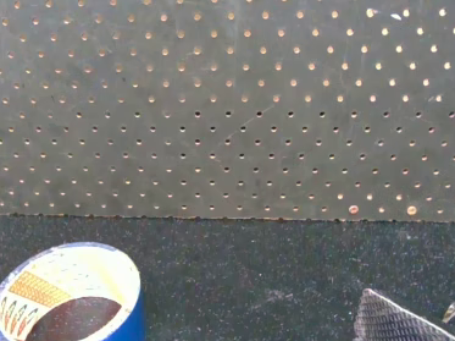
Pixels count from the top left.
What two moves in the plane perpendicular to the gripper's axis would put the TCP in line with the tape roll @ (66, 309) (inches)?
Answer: Move 3.2 in left and 6.1 in down.
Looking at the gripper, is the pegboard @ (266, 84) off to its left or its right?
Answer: Right.
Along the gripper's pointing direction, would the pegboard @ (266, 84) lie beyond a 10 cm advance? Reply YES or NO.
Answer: YES
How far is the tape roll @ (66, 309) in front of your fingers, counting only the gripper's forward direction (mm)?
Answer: Something like 138 mm.
